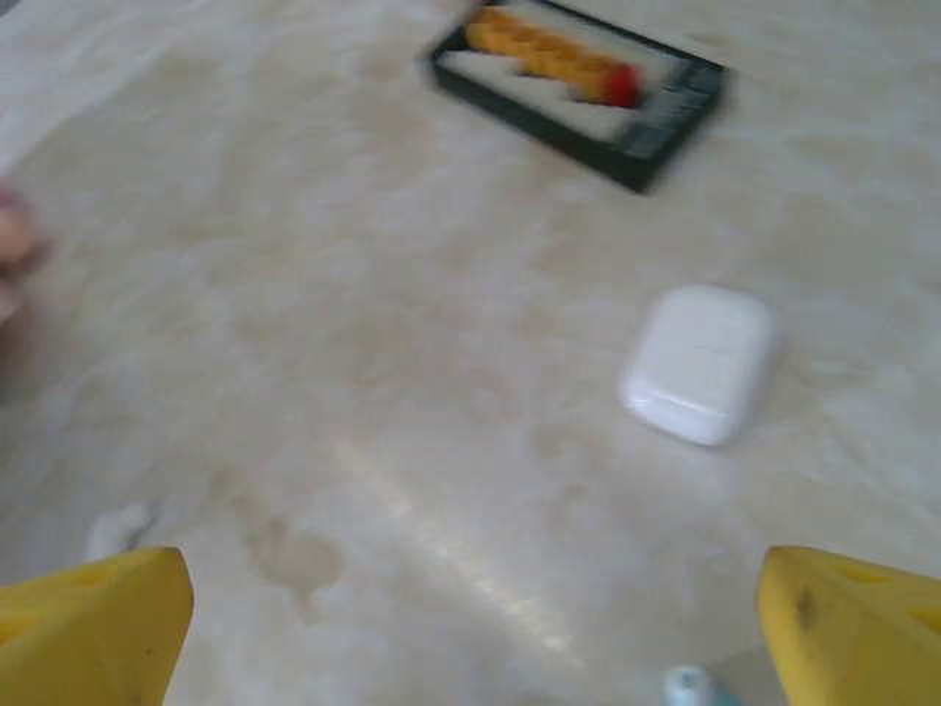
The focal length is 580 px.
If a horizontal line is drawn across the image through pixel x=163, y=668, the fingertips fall above it.
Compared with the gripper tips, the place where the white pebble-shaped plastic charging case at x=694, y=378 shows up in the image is higher.
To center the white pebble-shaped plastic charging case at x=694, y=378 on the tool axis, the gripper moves 7.8 cm to the right and 2.1 cm down.
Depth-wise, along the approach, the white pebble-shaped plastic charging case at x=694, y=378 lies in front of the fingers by 10.9 cm.
